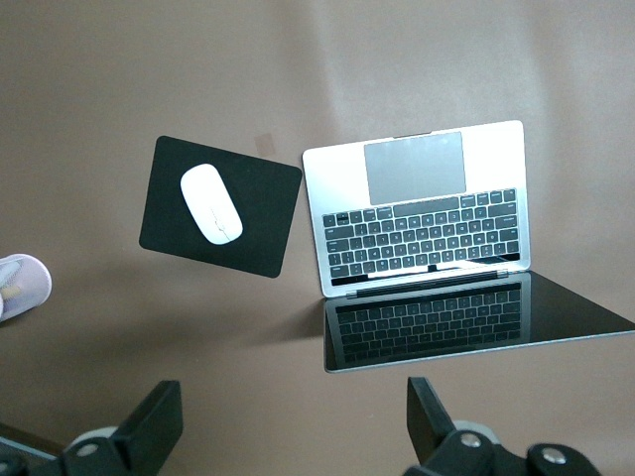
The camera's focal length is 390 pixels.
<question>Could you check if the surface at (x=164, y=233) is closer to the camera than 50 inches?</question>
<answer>Yes</answer>
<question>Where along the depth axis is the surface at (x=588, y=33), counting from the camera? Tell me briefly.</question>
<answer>The z-distance from the camera to the surface at (x=588, y=33) is 50.3 centimetres.</answer>
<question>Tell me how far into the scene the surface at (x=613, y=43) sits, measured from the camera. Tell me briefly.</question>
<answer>The distance between the lens and the surface at (x=613, y=43) is 50.5 centimetres.</answer>
